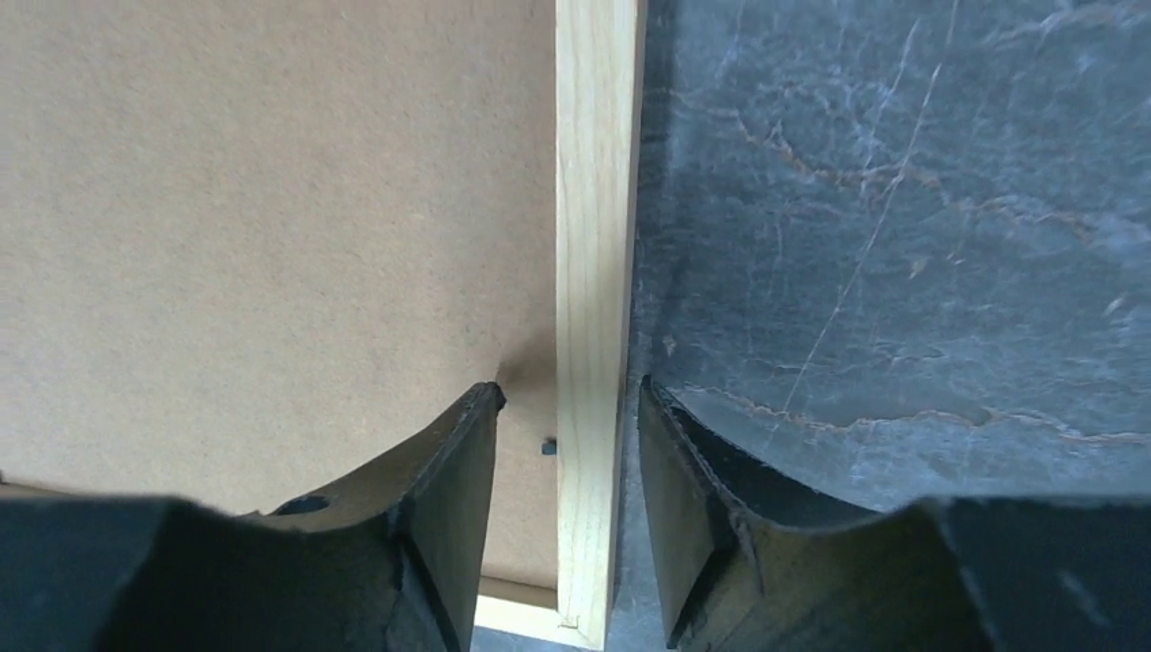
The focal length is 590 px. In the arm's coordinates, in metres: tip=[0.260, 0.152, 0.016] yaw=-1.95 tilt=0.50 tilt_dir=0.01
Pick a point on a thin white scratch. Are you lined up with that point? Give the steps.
Thin white scratch: pixel (893, 186)
Going straight down, the gripper lands at: (566, 394)
Offset right in the image ≈ 0.069 m
Offset up in the image ≈ 0.054 m
Image right, in the arm's axes = (cos(yaw), sin(yaw)) = (cos(-1.95), sin(-1.95)) = (-0.370, -0.929)
Image up, in the arm's axes = (-sin(yaw), cos(yaw)) = (0.929, -0.370)
Move = offset right · image right + offset up · image up = 0.069 · (-0.370, -0.929) + 0.054 · (0.929, -0.370) = (0.025, -0.084) m
New position = tip + move = (0.260, 0.152) + (0.025, -0.084) = (0.285, 0.068) m
Length of the move = √(0.025² + (-0.084)²) = 0.088 m
Lined up (within 0.02 m)? 0.088 ≥ 0.02, so no
